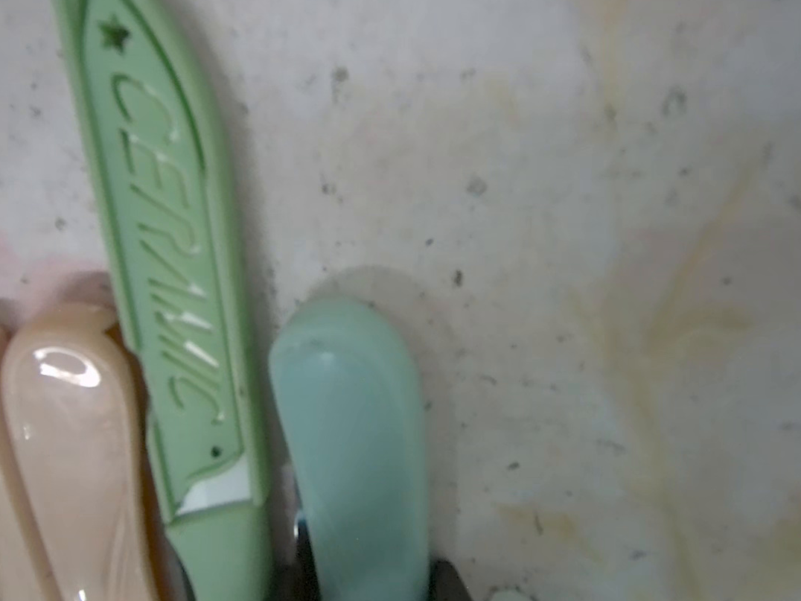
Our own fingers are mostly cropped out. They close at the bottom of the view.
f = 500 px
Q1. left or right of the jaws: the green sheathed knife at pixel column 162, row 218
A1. For the green sheathed knife at pixel column 162, row 218, it's left.

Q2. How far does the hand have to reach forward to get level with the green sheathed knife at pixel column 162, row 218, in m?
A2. About 0.007 m along the axis.

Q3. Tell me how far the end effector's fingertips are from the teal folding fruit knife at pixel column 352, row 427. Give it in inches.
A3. I'd put it at 1.6 in.

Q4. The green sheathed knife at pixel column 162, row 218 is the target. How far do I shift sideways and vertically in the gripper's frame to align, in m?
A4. The sideways and vertical offset from the gripper's axis to the green sheathed knife at pixel column 162, row 218 is 0.029 m to the left and 0.067 m up.

